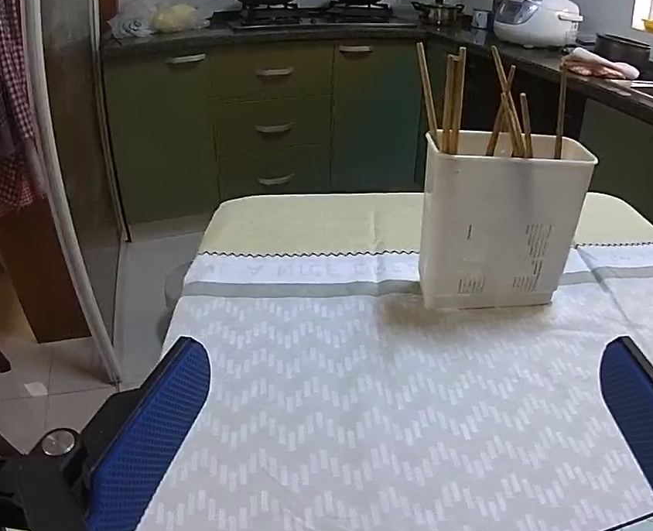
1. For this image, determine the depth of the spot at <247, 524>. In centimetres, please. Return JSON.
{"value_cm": 27}
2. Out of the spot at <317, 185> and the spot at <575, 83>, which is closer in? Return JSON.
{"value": "spot at <575, 83>"}
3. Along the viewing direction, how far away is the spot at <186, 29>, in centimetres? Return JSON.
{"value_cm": 162}
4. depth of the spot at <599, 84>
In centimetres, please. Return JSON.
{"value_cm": 101}
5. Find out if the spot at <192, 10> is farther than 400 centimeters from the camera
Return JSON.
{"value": false}
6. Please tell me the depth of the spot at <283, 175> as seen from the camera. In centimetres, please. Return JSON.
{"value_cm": 191}
